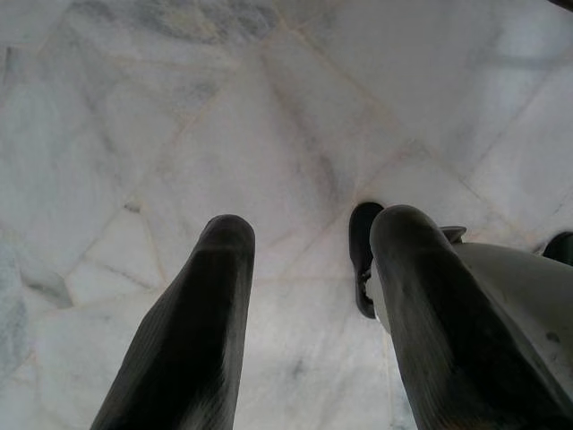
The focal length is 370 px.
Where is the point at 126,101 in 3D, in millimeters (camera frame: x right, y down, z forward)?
(-287, -198, 641)

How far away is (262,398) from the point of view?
0.66m

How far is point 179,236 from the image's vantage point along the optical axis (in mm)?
645

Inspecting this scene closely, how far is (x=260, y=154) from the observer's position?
620 mm

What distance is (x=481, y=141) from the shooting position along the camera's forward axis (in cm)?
59.0

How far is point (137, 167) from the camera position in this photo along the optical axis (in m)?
0.65

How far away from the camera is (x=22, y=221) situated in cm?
68.8

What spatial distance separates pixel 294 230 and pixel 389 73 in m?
0.30

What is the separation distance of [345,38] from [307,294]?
16.89 inches

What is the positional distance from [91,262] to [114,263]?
0.149ft

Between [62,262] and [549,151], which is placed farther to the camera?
[62,262]

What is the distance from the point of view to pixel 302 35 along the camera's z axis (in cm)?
59.8

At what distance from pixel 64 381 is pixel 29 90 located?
1.803 ft

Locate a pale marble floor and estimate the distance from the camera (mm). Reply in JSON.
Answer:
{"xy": [180, 134], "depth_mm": 633}

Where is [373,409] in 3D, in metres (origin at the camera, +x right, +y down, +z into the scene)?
(0.146, 0.340, 0.631)

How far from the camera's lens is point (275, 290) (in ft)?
2.09
